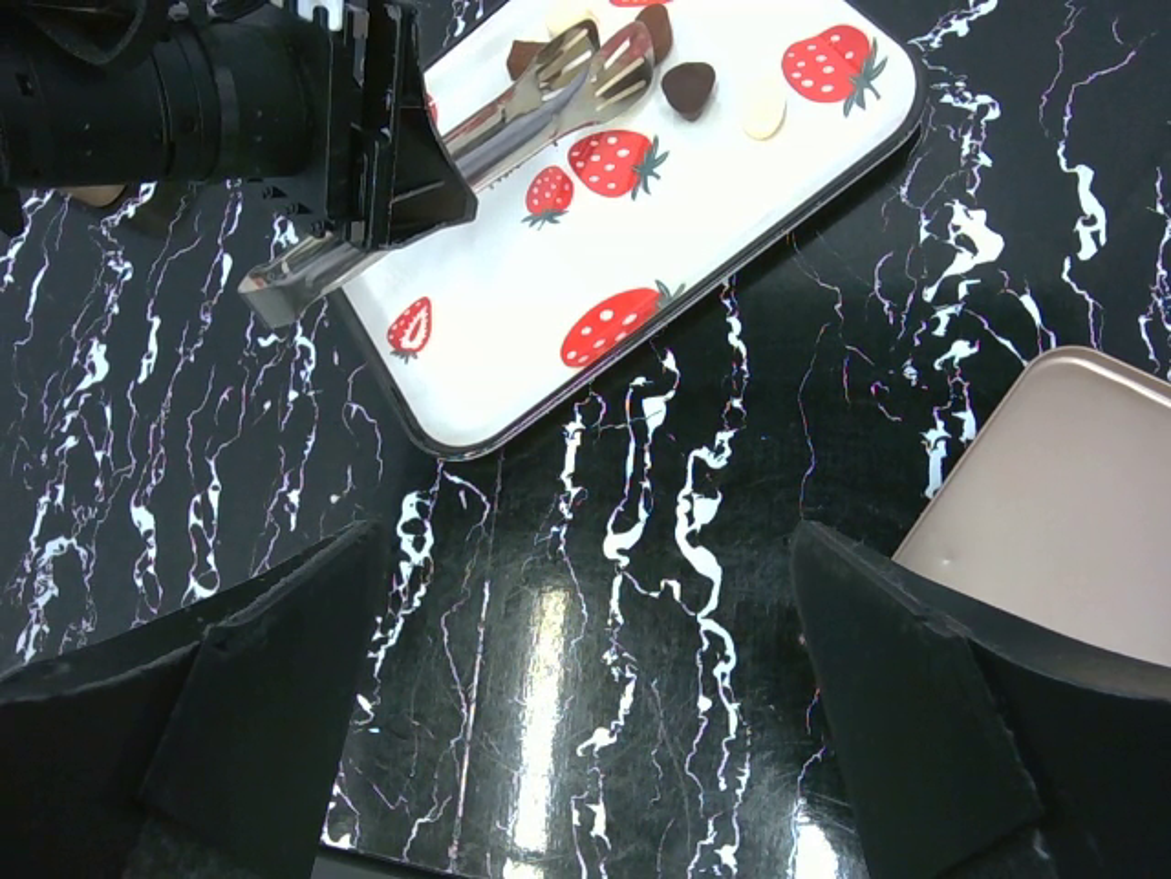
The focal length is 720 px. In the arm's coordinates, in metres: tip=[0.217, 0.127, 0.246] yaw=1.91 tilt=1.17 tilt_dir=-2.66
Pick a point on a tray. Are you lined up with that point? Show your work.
Tray: pixel (465, 319)
Spot straight below the gripper: (737, 603)
Error right in the image ≈ -0.155 m
Error up in the image ≈ 0.176 m
Image right, in the arm's axes = (cos(yaw), sin(yaw)) = (cos(1.91), sin(1.91)) = (-0.333, 0.943)
Image up, in the arm's axes = (-sin(yaw), cos(yaw)) = (-0.943, -0.333)
Move = error right × image right + error up × image up = -0.155 × (-0.333, 0.943) + 0.176 × (-0.943, -0.333) = (-0.114, -0.205) m
Target = tip + move = (0.217, 0.127) + (-0.114, -0.205) = (0.103, -0.078) m
Distance to move = √((-0.114)² + (-0.205)²) = 0.235 m
Lined up (within 0.02 m)? 0.235 ≥ 0.02, so no
